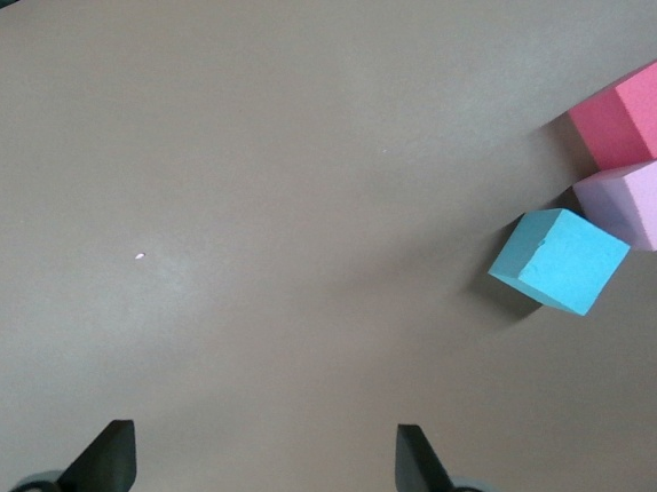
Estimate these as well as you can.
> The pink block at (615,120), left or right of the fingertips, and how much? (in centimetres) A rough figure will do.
25 centimetres right
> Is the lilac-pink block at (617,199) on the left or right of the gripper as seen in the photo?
Right
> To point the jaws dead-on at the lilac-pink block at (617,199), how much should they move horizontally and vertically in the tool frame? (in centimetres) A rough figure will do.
26 centimetres right and 11 centimetres up
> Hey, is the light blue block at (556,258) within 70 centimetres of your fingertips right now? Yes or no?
Yes
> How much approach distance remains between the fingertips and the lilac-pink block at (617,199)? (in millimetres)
180 millimetres
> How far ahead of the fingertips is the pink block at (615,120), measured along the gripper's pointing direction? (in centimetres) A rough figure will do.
18 centimetres
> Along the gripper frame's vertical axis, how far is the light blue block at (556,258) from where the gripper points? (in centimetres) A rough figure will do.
6 centimetres up
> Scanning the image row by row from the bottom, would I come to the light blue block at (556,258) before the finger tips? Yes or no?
No
